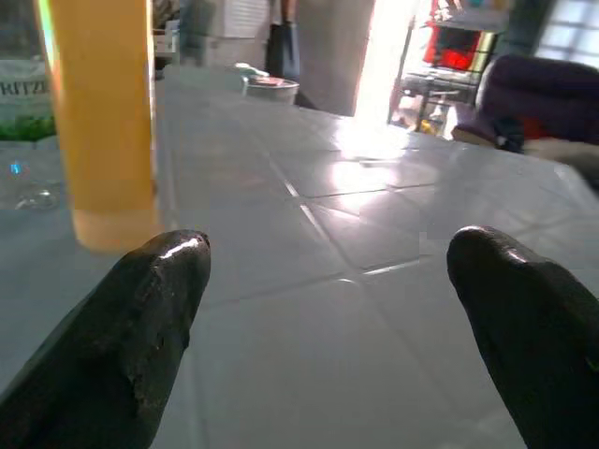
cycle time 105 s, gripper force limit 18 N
**Camera-to-point at 238,312 range?**
7.9 inches.

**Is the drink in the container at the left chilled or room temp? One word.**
Unknown

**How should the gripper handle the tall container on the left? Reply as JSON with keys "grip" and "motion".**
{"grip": "close gently around the sides, keeping it upright", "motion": "lift slowly and straight up, clear of the clear bottle beside it"}

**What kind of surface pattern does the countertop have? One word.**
Tiled

**is the camera less than 11 inches away from the orange bottle at 102,121**
Yes.

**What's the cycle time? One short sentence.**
The cycle time is 105 s.

**Pick the farther one: the point at 208,417 or the point at 357,304.**
The point at 357,304.

